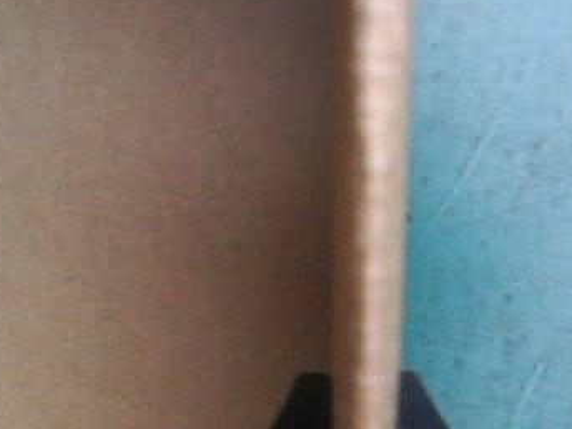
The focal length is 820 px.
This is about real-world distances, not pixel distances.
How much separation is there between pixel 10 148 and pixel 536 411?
13.4cm

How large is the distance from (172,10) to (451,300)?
9.1cm

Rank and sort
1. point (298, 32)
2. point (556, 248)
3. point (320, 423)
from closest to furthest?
point (320, 423) → point (298, 32) → point (556, 248)

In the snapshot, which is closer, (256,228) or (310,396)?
(310,396)

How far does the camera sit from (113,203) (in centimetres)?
17.5

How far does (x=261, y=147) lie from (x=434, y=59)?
0.150 feet

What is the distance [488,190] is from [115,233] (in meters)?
0.084

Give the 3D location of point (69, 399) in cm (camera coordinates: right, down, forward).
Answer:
(-4.7, 4.0, 18.4)

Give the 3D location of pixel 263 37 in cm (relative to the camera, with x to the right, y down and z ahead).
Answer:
(-0.4, -3.6, 16.7)

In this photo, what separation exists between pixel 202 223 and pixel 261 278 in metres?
0.017

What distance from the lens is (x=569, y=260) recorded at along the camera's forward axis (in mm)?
189

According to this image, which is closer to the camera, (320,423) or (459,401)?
(320,423)

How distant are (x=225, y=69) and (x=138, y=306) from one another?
0.176ft

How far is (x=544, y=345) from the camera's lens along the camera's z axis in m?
0.193

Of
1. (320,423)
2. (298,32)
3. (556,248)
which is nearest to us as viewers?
(320,423)

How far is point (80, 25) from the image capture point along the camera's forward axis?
16.9cm

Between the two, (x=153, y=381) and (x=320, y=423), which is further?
(x=153, y=381)

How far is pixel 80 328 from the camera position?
7.10 inches

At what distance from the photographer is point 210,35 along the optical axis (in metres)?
0.167

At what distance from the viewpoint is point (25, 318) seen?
18.1 cm

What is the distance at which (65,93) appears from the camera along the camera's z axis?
0.172 meters

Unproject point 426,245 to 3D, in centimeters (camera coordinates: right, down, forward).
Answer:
(3.3, 0.7, 19.1)

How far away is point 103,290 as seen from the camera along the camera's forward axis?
0.178 m
